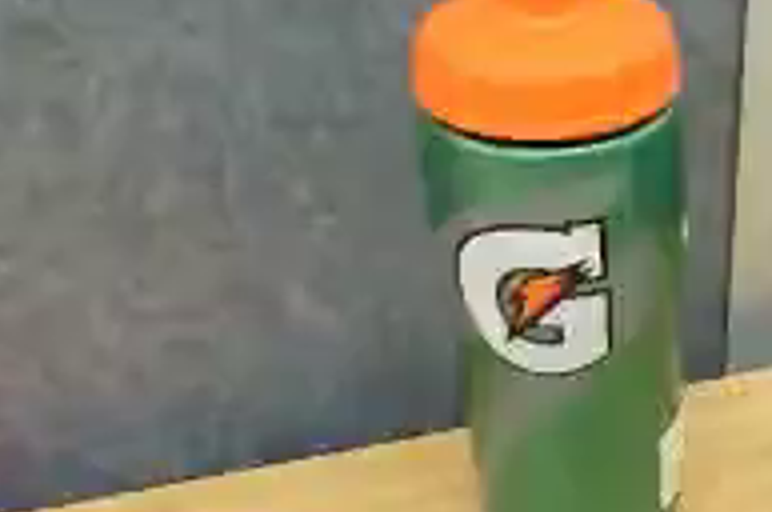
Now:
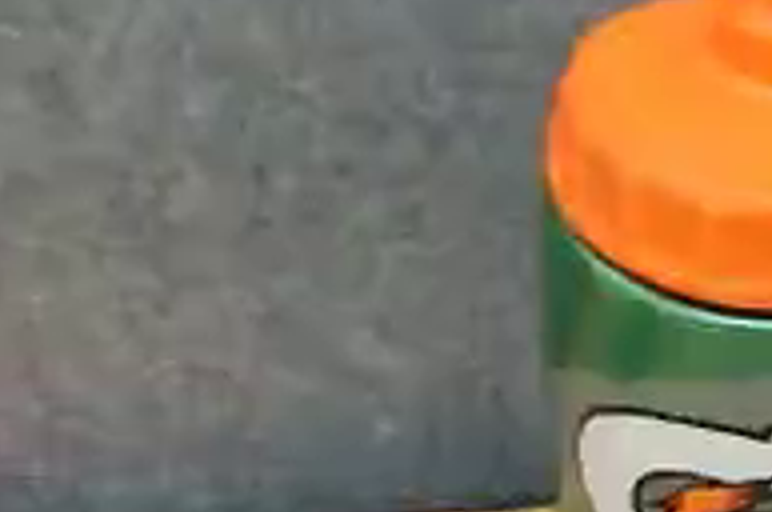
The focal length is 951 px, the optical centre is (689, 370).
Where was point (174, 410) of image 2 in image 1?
[157, 379]
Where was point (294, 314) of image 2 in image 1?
[247, 285]
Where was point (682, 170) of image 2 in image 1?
[488, 66]
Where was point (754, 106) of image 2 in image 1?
[526, 30]
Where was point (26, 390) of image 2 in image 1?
[39, 371]
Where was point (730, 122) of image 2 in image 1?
[513, 39]
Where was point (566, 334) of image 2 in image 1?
[439, 193]
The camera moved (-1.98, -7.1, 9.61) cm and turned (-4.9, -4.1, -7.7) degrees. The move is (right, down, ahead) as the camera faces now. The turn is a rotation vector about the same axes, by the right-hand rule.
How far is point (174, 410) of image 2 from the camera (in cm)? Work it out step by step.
Same point in image 1: (157, 379)
Lens distortion: small
With the camera's turn undone = (157, 379) rotated by (4.9, 4.1, 7.7) degrees = (249, 234)
Disparity in y = 234 − 410 = -176 px
Pixels from centre = 234 − 370 = -136 px
Depth = (focal length × move down − pixels from centre × move ahead) ÷ disparity = (951 × (-7.1) − (-136) × 9.61) ÷ (-176) = (-6752.1 − (-1306.96)) ÷ (-176) = -5445.14 ÷ (-176) = 30.9 cm
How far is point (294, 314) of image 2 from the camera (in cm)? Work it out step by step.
Same point in image 1: (247, 285)
Lens distortion: small
With the camera's turn undone = (247, 285) rotated by (4.9, 4.1, 7.7) degrees = (342, 153)
Disparity in y = 153 − 314 = -161 px
Pixels from centre = 153 − 370 = -217 px
Depth = (focal length × move down − pixels from centre × move ahead) ÷ disparity = (951 × (-7.1) − (-217) × 9.61) ÷ (-161) = (-6752.1 − (-2085.37)) ÷ (-161) = -4666.73 ÷ (-161) = 29.0 cm
